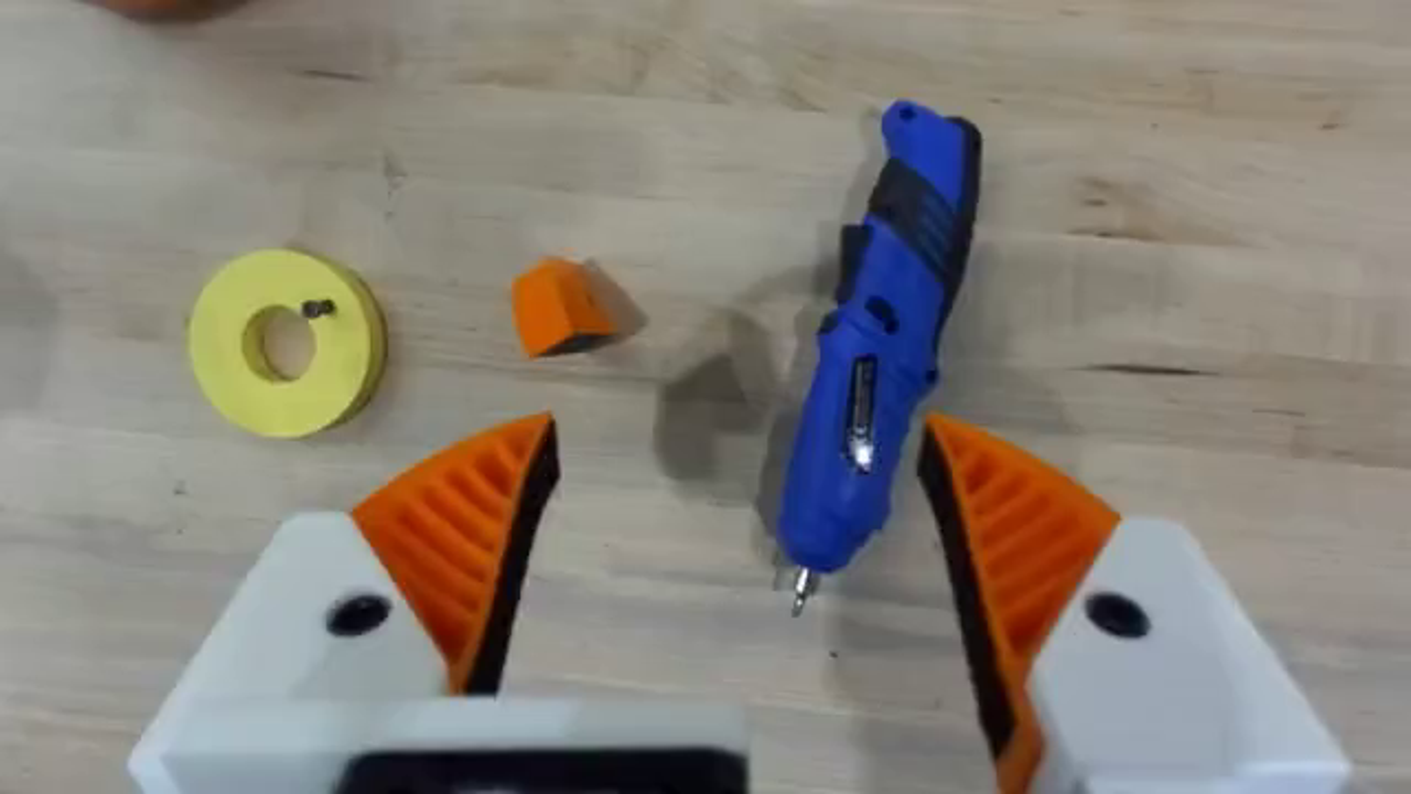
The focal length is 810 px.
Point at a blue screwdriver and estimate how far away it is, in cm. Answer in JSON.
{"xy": [905, 252], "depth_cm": 34.1}
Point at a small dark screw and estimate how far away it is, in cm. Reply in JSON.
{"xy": [316, 307], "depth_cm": 37.3}
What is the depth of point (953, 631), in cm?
39.1
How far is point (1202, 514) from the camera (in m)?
0.38
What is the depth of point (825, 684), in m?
0.40
